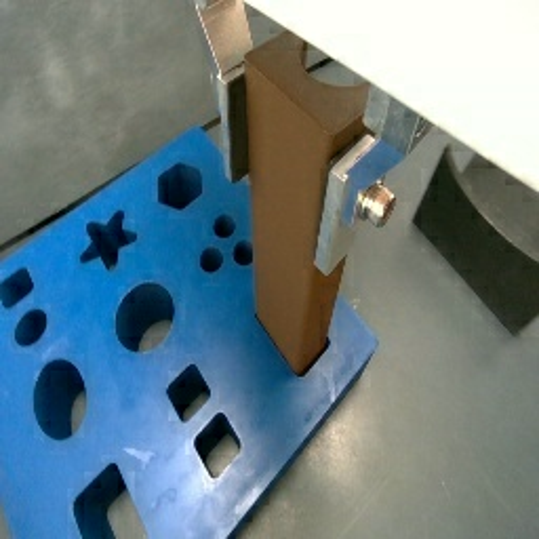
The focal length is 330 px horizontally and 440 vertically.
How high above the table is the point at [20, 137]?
4.7 cm

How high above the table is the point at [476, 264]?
2.1 cm

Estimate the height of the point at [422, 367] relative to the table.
0.0 cm

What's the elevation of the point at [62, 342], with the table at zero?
4.8 cm

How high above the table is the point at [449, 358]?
0.0 cm

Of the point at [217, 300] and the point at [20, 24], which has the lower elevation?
the point at [217, 300]

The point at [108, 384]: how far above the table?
4.8 cm

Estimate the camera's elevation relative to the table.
26.5 cm

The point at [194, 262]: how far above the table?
4.8 cm

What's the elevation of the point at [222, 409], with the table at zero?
4.9 cm

